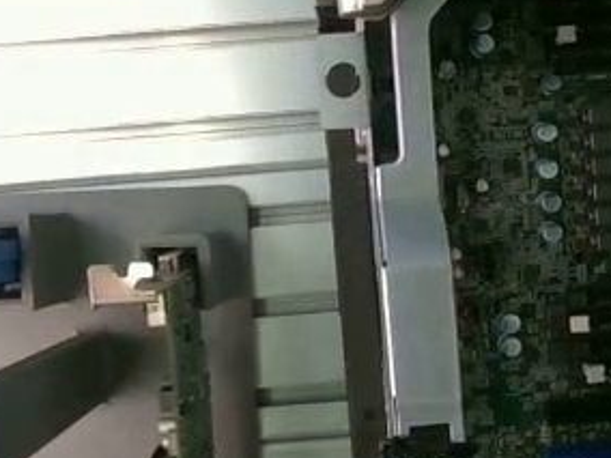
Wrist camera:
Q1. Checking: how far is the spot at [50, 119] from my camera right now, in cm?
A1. 38.2

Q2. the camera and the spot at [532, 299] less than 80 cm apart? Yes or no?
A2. yes

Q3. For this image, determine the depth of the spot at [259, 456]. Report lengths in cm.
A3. 38.0

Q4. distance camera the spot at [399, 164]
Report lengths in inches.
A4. 8.5

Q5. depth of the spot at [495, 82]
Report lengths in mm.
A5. 345

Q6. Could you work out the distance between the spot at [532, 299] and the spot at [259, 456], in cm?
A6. 13.9

